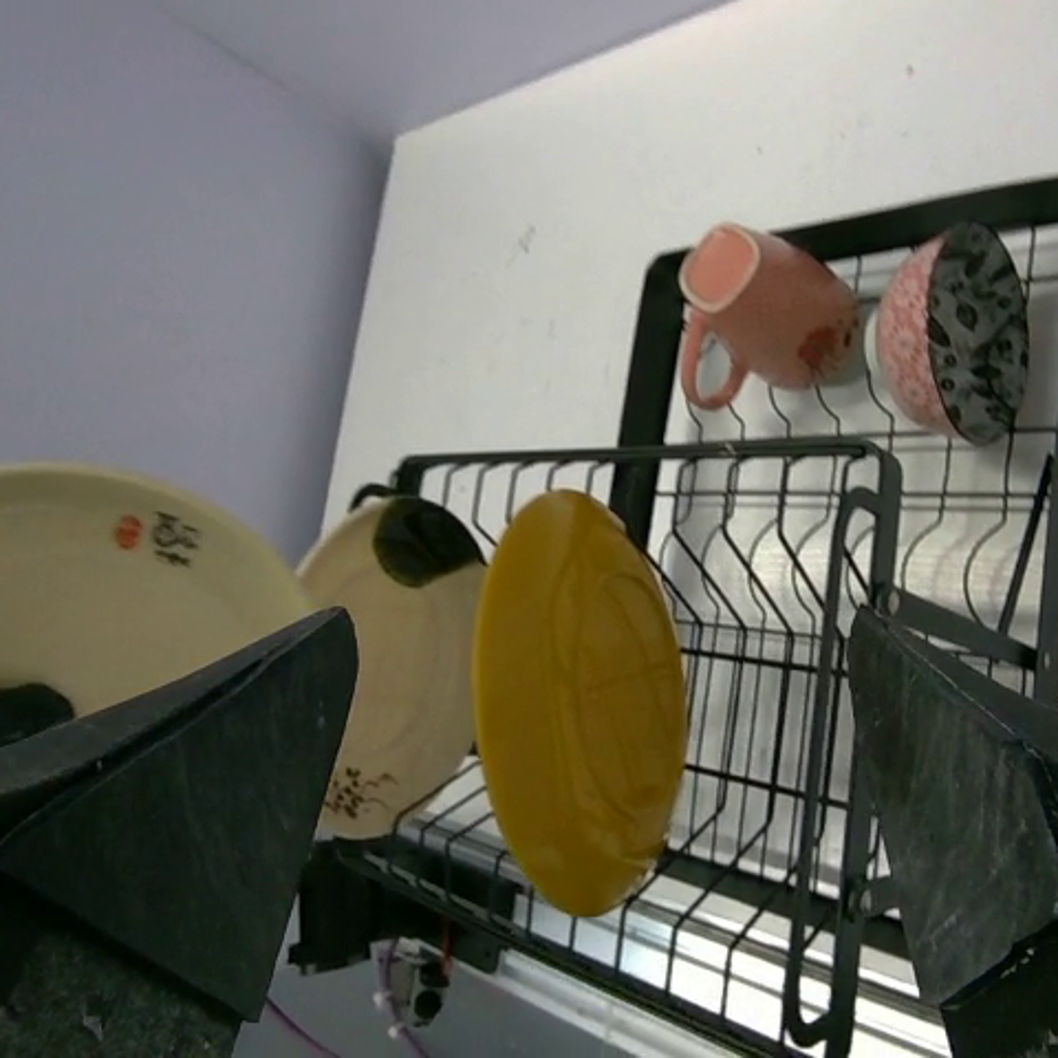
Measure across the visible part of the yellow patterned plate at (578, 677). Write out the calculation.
Physical size ≈ 14.3 cm
Edge pixels: (563, 491), (596, 913)
Size in the image = sqrt((596 - 563)^2 + (913 - 491)^2) = 423 px
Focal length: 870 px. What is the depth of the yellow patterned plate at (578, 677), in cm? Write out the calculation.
Depth = focal length * physical size / size in the image = 870 * 14.3 / 423 = 29.4 cm
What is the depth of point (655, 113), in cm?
74.0
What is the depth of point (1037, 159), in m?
0.529
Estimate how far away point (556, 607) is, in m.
0.280
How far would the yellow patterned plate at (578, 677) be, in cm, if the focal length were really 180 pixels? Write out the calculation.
Depth = focal length * physical size / size in the image = 180 * 14.3 / 423 = 6.1 cm
